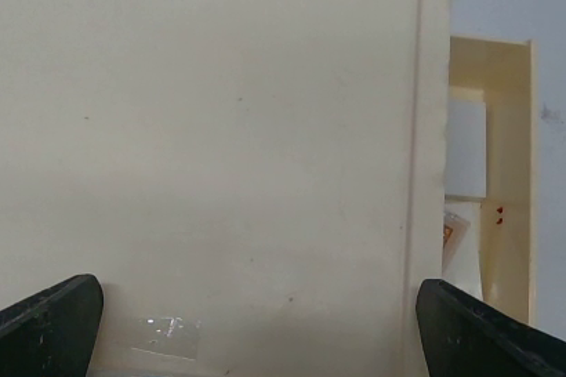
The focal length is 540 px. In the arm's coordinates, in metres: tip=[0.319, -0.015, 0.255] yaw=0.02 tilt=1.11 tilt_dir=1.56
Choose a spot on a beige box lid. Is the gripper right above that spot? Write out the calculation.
Beige box lid: pixel (176, 136)
Where the gripper would land: (259, 290)
Offset right in the picture ≈ -0.026 m
Offset up in the picture ≈ 0.046 m
Picture right, in the arm's axes = (cos(yaw), sin(yaw)) = (cos(0.02), sin(0.02)) = (1.000, 0.020)
Picture up, in the arm's axes = (-sin(yaw), cos(yaw)) = (-0.020, 1.000)
Move = offset right * picture right + offset up * picture up = -0.026 * (1.000, 0.020) + 0.046 * (-0.020, 1.000) = (-0.027, 0.045) m
Goal = tip + move = (0.319, -0.015) + (-0.027, 0.045) = (0.292, 0.030) m
Distance to move = sqrt((-0.027)^2 + 0.045^2) = 0.052 m
Lined up (within 0.02 m)? 0.052 >= 0.02, so no
